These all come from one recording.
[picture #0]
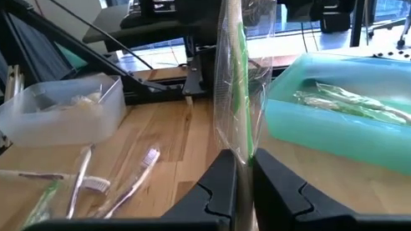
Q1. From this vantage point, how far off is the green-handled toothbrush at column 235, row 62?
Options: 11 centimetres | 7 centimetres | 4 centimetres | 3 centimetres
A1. 11 centimetres

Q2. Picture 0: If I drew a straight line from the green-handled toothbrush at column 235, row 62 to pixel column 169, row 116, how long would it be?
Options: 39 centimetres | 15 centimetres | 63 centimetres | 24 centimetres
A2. 39 centimetres

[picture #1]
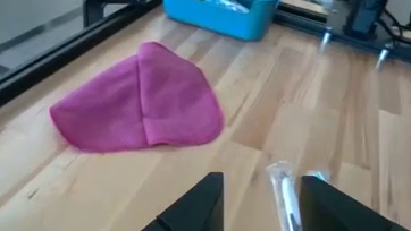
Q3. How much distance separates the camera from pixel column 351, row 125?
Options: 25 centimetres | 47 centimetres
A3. 47 centimetres

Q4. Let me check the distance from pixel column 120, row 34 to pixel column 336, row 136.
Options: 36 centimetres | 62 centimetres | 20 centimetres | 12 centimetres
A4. 36 centimetres

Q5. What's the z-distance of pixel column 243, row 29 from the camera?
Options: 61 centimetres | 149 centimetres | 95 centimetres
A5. 61 centimetres

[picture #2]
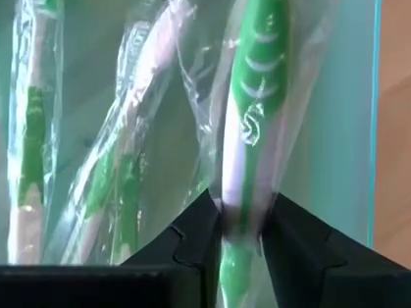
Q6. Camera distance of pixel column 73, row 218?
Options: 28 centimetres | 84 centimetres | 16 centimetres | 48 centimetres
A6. 16 centimetres

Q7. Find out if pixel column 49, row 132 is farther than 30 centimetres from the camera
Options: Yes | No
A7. No

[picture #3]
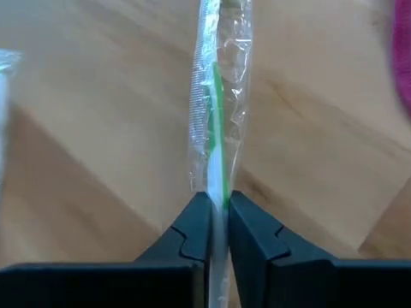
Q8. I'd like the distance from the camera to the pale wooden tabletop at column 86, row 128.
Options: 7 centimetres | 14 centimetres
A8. 14 centimetres

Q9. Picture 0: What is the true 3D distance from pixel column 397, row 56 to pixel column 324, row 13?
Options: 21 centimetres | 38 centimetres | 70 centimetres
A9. 38 centimetres

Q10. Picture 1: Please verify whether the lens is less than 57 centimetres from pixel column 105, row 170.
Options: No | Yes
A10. Yes

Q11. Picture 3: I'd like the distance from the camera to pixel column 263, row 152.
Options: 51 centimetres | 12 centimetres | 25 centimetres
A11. 12 centimetres

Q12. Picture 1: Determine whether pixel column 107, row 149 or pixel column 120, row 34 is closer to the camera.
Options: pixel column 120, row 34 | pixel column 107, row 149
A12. pixel column 107, row 149

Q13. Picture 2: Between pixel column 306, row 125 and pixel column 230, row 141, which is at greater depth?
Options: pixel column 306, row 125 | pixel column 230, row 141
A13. pixel column 306, row 125

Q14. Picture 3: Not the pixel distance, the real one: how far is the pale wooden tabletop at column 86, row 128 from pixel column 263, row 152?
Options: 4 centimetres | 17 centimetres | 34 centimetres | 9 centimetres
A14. 9 centimetres

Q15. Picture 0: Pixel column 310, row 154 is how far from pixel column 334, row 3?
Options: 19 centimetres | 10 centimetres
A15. 19 centimetres

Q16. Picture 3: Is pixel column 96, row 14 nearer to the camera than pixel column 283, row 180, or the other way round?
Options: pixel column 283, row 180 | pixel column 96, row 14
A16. pixel column 283, row 180

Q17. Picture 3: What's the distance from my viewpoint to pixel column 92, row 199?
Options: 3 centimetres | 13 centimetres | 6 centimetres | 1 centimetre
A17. 13 centimetres

